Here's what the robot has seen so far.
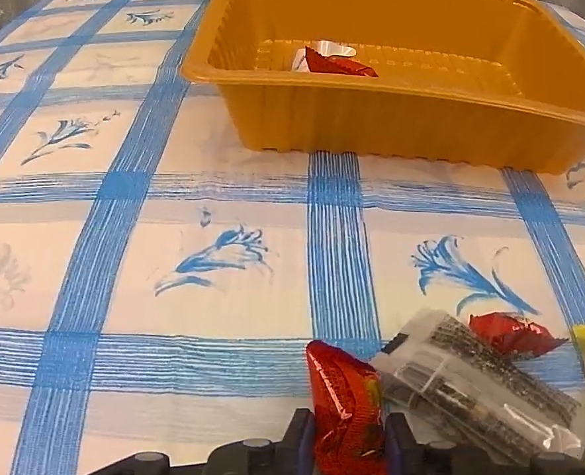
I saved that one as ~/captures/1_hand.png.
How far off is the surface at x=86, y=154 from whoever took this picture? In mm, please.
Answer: Depth: 281 mm.
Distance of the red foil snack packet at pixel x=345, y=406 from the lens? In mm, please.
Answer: It's roughly 143 mm from the lens.
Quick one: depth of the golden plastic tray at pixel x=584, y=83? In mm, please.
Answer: 293 mm.
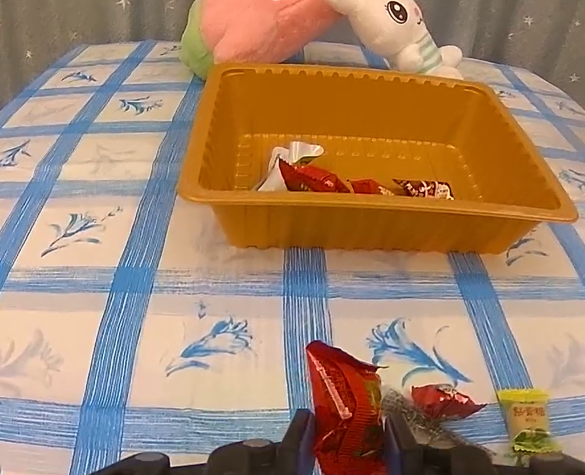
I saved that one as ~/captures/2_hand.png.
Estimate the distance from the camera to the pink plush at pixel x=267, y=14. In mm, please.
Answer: Looks like 518 mm.
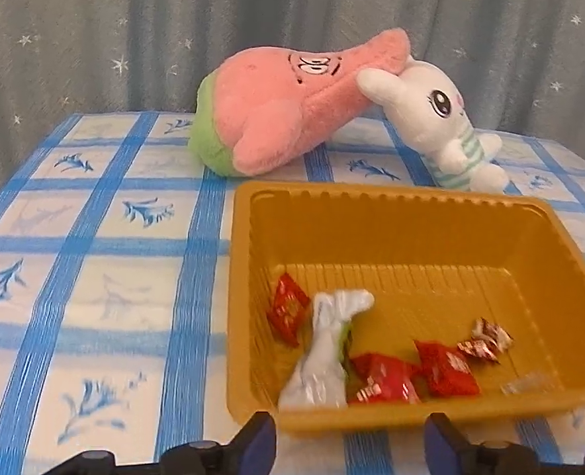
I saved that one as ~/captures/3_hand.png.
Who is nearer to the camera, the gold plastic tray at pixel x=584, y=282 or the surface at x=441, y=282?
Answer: Should be the gold plastic tray at pixel x=584, y=282.
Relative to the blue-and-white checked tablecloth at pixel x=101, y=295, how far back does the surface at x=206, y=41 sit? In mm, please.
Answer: Approximately 313 mm.
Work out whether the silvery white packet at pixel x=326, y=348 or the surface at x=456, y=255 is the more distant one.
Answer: The surface at x=456, y=255 sits farther back.
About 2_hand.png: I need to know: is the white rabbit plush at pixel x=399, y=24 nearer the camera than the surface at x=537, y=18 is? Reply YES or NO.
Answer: YES
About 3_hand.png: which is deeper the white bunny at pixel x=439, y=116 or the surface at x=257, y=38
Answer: I think the surface at x=257, y=38.
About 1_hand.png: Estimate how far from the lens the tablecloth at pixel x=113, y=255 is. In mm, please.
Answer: 224 mm.
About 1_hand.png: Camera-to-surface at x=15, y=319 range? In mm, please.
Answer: 194 mm.
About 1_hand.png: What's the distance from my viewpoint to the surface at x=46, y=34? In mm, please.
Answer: Maybe 431 mm.
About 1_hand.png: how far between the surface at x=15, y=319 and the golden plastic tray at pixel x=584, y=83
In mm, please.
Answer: Just about 370 mm.
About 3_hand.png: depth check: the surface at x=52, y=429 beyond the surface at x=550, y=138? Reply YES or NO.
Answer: NO
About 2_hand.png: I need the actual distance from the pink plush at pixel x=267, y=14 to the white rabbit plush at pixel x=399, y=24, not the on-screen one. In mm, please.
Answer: About 146 mm.
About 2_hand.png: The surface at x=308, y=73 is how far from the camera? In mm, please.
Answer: Estimated at 439 mm.
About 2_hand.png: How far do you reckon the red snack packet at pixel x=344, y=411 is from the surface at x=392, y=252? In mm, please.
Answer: Straight line: 224 mm.
